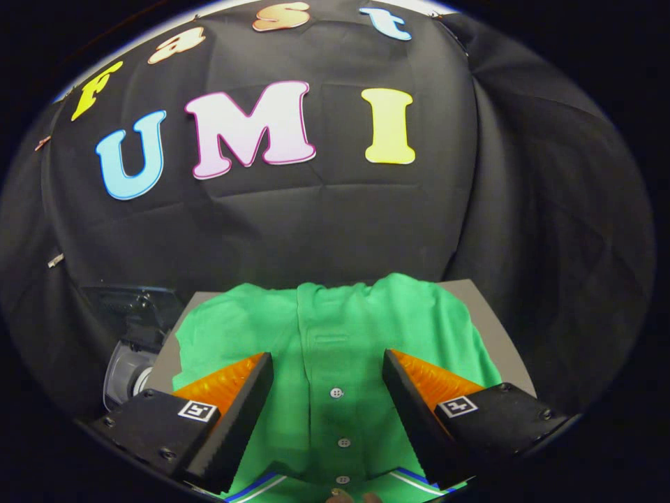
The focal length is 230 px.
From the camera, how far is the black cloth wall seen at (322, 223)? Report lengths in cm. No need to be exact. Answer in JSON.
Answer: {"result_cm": 70}
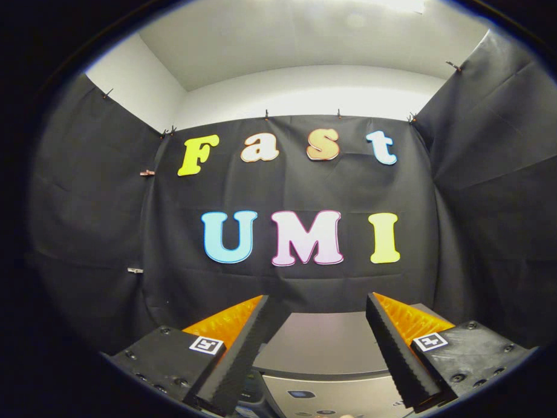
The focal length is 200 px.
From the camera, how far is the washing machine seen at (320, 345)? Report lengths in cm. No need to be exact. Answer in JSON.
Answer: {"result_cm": 30}
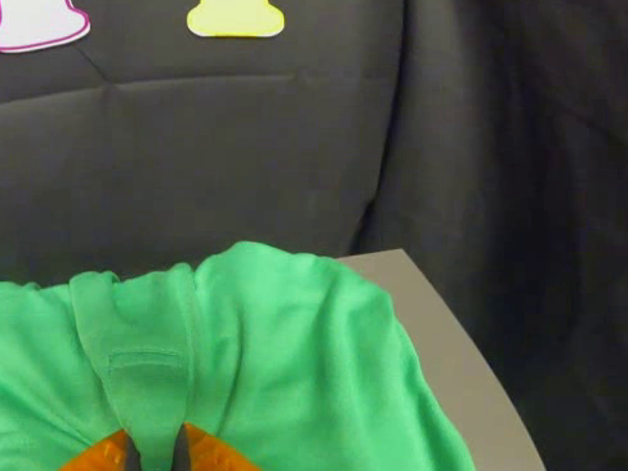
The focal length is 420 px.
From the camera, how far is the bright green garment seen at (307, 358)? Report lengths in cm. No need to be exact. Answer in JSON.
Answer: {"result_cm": 18}
